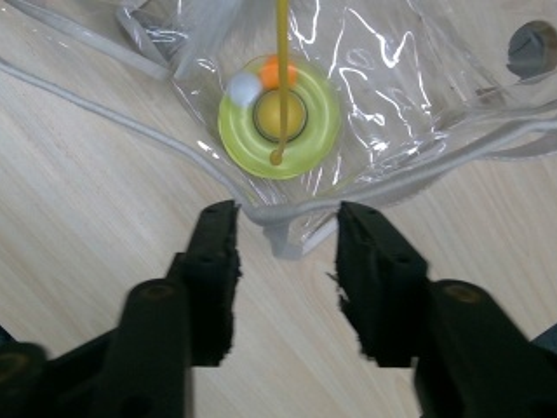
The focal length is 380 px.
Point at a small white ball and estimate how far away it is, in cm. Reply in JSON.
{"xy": [244, 87], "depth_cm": 26.7}
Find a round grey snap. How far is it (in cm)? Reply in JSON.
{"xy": [536, 46], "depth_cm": 32.0}
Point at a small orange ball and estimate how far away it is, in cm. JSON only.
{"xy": [279, 72], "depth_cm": 26.3}
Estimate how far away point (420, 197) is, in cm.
34.1
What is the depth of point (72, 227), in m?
0.32
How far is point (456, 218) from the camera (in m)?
0.35
